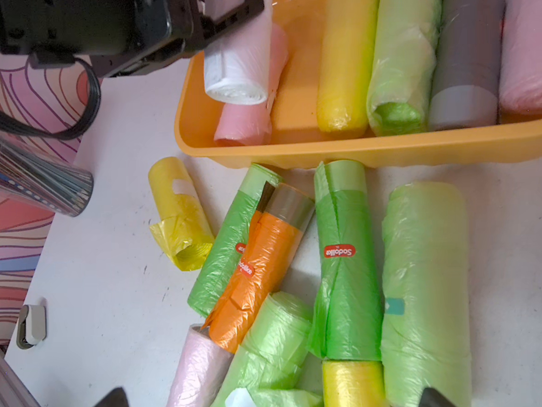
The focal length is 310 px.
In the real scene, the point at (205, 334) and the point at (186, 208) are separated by 135 mm, point to point.
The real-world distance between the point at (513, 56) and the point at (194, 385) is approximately 340 mm.
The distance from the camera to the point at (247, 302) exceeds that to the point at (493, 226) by 47 mm.
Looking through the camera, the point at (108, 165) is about 553 mm away.
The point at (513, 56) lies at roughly 215 mm from the camera.
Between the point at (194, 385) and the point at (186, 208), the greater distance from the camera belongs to the point at (186, 208).
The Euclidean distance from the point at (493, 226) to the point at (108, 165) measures 564 mm.
